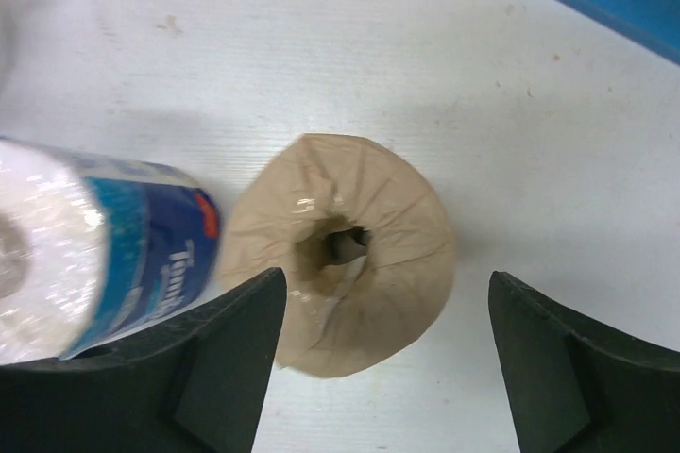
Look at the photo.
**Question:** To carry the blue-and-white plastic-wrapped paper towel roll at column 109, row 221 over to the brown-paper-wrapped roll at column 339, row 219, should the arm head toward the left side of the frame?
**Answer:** no

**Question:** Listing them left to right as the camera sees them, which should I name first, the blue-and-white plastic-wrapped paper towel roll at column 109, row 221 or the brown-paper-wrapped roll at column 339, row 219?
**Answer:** the blue-and-white plastic-wrapped paper towel roll

